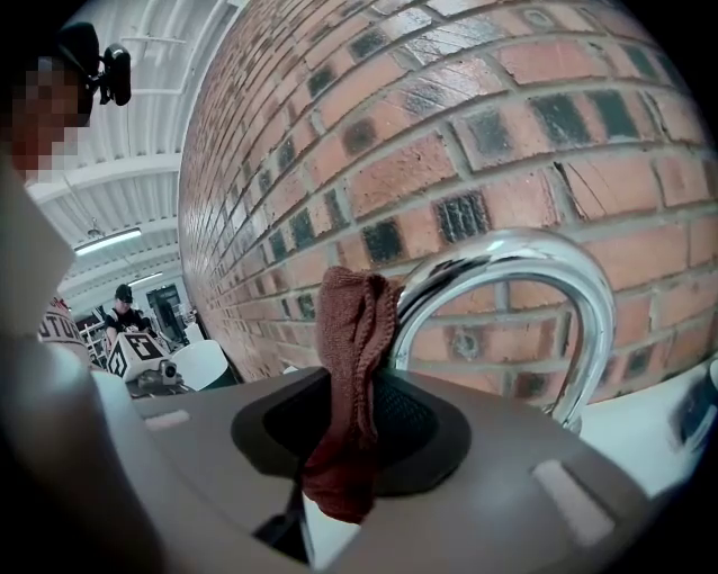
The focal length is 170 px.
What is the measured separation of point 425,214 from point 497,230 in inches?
2.54

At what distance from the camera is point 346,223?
0.634 feet

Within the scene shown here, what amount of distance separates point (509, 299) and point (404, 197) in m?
0.14

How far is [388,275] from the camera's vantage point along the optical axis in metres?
0.18

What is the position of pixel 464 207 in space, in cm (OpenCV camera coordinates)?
(9.0, -6.7, 12.4)

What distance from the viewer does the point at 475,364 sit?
0.16m

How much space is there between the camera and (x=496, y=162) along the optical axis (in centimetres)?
9.6

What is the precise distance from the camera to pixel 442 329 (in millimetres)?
169

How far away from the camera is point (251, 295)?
0.44 meters

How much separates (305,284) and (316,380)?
210 millimetres

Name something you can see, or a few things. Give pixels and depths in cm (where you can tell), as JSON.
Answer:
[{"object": "faucet", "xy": [529, 257]}, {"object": "cloth", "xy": [349, 337], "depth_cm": 9.4}]

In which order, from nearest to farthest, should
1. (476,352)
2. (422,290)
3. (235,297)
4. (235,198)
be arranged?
1. (422,290)
2. (476,352)
3. (235,198)
4. (235,297)

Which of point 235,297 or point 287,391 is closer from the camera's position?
point 287,391

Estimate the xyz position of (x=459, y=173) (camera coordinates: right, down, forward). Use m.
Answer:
(0.085, -0.095, 0.115)

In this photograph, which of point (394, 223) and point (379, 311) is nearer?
point (379, 311)

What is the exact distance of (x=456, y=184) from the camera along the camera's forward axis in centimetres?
12.0

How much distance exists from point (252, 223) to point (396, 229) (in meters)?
0.32

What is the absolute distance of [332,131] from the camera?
159mm
